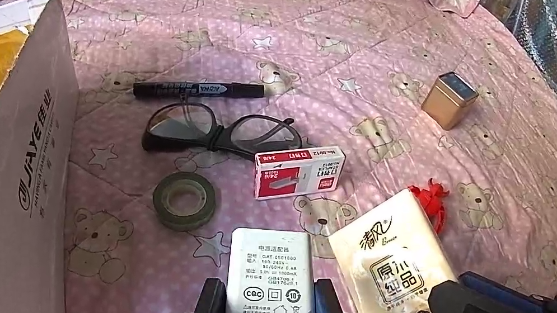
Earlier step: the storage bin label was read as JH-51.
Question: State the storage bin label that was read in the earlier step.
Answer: JH-51

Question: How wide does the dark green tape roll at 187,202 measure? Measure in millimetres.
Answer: 49

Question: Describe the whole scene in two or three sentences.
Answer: Several small household and stationery items are spread over a pink fabric printed with teddy bears and stars, including a marker, glasses, a roll of tape, a small red-and-white box and a tissue packet. A cardboard box stands along the left edge. At the bottom, dark gripper fingers are positioned around a white power adapter.

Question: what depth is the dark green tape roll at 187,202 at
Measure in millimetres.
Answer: 254

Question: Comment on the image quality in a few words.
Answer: Somewhat grainy, but mostly legible

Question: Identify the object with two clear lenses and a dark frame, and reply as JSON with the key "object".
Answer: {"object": "eyeglasses"}

